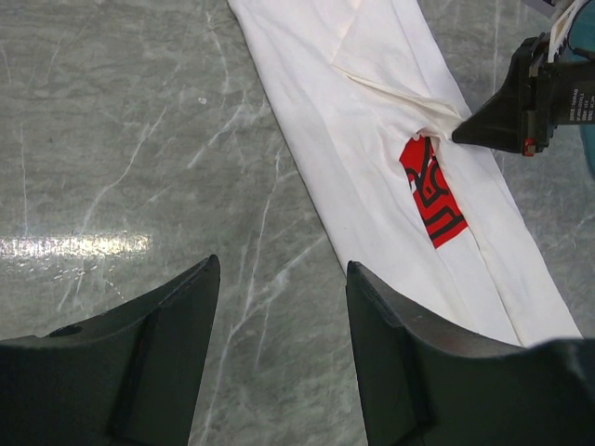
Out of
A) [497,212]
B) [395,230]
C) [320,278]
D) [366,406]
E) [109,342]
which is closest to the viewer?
[109,342]

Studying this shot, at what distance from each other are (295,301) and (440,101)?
290 mm

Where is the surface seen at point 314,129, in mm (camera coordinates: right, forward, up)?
(19, 367, 97)

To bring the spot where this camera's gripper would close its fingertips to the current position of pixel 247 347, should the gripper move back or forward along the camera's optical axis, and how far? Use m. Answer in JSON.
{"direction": "forward", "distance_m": 0.167}

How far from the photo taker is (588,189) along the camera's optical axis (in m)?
0.550

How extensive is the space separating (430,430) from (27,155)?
1.062 ft

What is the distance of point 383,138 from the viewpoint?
0.392 meters

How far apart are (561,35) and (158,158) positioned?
35.6cm

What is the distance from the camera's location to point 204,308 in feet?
0.423

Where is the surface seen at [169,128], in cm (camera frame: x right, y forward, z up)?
(-11.1, 31.9, 8.5)

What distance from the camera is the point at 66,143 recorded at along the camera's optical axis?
0.938 ft

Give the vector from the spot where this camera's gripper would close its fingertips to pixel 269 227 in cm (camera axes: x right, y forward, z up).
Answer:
(-1.9, 19.2, 1.6)

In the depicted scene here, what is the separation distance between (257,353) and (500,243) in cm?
32.8

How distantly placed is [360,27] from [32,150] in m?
0.353

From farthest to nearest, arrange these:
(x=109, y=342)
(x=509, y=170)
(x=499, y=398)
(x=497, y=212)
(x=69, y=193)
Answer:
(x=509, y=170) > (x=497, y=212) > (x=69, y=193) > (x=109, y=342) > (x=499, y=398)

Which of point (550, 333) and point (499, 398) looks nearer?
point (499, 398)

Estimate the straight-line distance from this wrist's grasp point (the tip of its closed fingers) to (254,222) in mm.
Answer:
191

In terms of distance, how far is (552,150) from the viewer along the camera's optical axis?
20.86 inches

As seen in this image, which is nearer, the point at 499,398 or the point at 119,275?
the point at 499,398

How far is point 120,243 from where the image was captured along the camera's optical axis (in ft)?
0.952

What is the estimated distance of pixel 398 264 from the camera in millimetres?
386

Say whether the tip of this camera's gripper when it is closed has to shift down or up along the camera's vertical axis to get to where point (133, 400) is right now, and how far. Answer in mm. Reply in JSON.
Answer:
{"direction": "down", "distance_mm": 19}

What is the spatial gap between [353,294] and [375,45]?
0.377 m

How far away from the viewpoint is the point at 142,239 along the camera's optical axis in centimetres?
29.7

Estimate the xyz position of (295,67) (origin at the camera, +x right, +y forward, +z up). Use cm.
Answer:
(-0.1, 36.9, 16.1)

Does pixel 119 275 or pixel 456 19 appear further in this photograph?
pixel 456 19

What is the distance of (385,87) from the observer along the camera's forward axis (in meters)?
0.405
